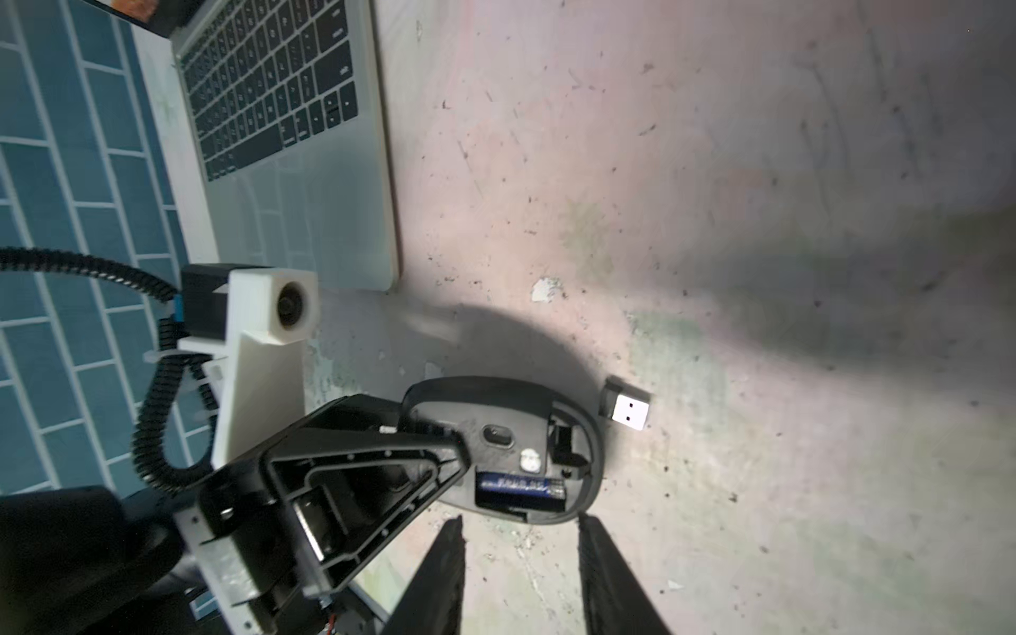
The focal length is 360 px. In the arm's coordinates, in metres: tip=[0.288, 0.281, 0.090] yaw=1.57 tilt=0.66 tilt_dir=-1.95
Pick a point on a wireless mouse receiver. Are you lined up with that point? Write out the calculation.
Wireless mouse receiver: at (625, 408)
Going straight down, the gripper lands at: (622, 415)
Gap right in the picture ~ 0.001 m
Gap up in the picture ~ 0.004 m
Picture right, in the arm's axes = (cos(yaw), sin(yaw)) = (cos(1.57), sin(1.57)) = (0.001, 1.000)
Picture up, in the arm's axes = (-sin(yaw), cos(yaw)) = (-1.000, 0.001)
Move = gap right * picture right + gap up * picture up = 0.001 * (0.001, 1.000) + 0.004 * (-1.000, 0.001) = (-0.004, 0.001) m
New position = tip + move = (0.288, 0.281) + (-0.004, 0.001) = (0.284, 0.282) m
Length of the move = sqrt((-0.004)**2 + 0.001**2) = 0.004 m
Lined up (within 0.02 m)? 0.004 < 0.02, so yes
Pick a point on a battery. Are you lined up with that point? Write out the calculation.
Battery: at (519, 488)
Going straight down, the gripper lands at: (622, 415)
Gap right in the picture ~ -0.034 m
Gap up in the picture ~ -0.032 m
Picture right, in the arm's axes = (cos(yaw), sin(yaw)) = (cos(1.57), sin(1.57)) = (0.001, 1.000)
Picture up, in the arm's axes = (-sin(yaw), cos(yaw)) = (-1.000, 0.001)
Move = gap right * picture right + gap up * picture up = -0.034 * (0.001, 1.000) + (-0.032) * (-1.000, 0.001) = (0.032, -0.034) m
New position = tip + move = (0.288, 0.281) + (0.032, -0.034) = (0.320, 0.247) m
Length of the move = sqrt(0.032**2 + (-0.034)**2) = 0.047 m
Lined up (within 0.02 m)? 0.047 >= 0.02, so no
